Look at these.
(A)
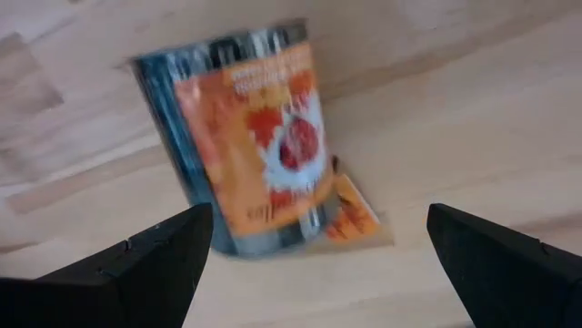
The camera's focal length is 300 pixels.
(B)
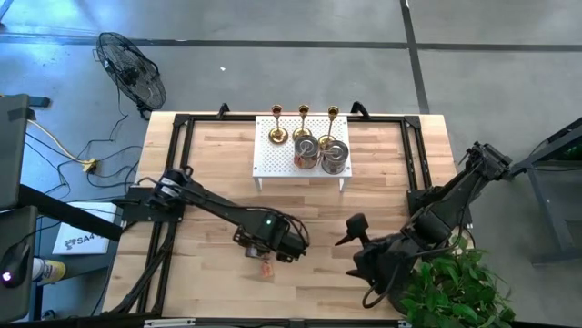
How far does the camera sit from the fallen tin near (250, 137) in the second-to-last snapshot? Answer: I'd estimate 113 mm.
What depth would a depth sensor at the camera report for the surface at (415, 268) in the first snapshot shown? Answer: Maybe 225 mm.
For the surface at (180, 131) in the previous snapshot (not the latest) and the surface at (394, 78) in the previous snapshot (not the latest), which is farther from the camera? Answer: The surface at (394, 78) in the previous snapshot (not the latest) sits farther back.
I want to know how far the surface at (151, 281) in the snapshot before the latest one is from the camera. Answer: The depth is 68 mm.
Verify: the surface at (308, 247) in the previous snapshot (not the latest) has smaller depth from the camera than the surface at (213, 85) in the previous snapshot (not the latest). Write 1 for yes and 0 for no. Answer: 0
